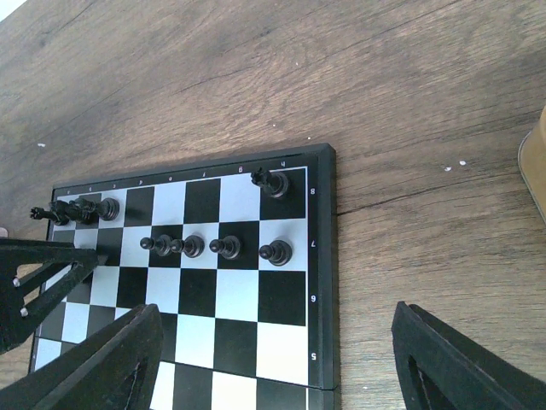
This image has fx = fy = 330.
the spot at pixel (x=223, y=354) camera depth: 21 centimeters.
est. distance the spot at pixel (x=536, y=250) to the spot at pixel (x=389, y=233): 7 centimeters.
camera-to-spot at pixel (x=386, y=257) distance: 19 centimeters.
viewer distance to the spot at pixel (x=389, y=233): 20 centimeters.
